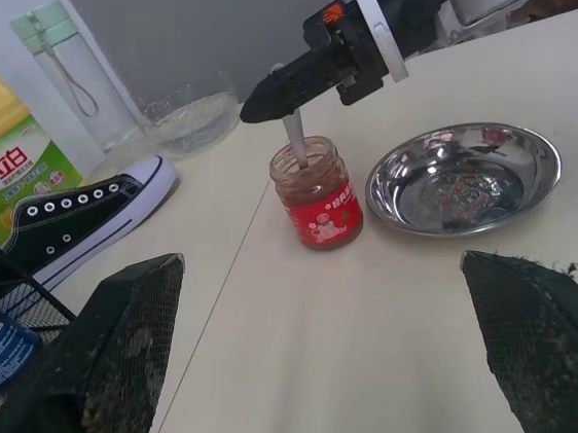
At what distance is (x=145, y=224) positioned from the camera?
1.610 feet

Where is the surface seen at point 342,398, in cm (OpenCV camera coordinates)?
(3.1, 10.5, 23.0)

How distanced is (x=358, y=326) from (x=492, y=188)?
152 millimetres

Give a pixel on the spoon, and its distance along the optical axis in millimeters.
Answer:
(295, 140), 298 millimeters

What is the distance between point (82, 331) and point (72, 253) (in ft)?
1.482

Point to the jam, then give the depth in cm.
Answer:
(318, 192), 29.9 cm

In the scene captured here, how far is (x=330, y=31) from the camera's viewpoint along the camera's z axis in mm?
239

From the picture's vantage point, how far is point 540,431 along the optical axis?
0.069 meters

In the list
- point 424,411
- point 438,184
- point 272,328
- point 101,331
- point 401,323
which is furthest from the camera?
point 438,184

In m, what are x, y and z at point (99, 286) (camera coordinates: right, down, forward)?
(-0.035, 0.013, 0.074)

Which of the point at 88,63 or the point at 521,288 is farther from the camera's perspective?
the point at 88,63

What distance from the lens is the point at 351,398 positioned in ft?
0.747

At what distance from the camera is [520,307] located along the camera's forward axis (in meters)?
0.076

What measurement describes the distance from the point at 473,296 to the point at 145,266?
76 millimetres

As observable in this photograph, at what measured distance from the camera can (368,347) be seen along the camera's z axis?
25.0 cm

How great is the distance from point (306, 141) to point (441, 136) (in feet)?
0.412

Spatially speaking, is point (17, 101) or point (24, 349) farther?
point (17, 101)

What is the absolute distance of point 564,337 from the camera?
0.210ft

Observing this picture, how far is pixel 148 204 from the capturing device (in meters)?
0.494
